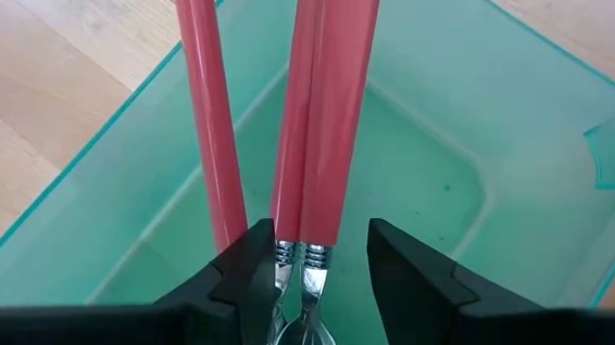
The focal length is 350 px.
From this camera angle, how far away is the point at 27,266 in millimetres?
145

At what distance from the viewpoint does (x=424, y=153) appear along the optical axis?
16.2 centimetres

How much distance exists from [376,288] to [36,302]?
142mm

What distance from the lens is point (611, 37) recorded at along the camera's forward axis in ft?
0.577

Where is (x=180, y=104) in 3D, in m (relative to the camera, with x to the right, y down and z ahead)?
(-0.059, -0.031, 0.161)

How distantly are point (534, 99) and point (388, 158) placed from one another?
75mm

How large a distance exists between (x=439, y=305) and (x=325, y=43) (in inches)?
2.69

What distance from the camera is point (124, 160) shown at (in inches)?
6.10

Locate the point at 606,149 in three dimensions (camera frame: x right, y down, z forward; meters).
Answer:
(0.136, -0.011, 0.166)

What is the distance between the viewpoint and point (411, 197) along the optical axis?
0.158m

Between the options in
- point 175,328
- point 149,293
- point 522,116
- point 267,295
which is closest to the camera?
point 175,328

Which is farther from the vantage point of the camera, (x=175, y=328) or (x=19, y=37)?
(x=19, y=37)

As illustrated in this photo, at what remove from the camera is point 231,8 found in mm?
171

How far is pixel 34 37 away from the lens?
0.164m

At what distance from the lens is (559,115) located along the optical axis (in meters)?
0.168

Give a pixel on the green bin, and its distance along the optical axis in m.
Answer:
[455, 147], 0.163 m

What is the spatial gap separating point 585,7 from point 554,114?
0.059 metres

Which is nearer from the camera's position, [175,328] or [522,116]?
[175,328]
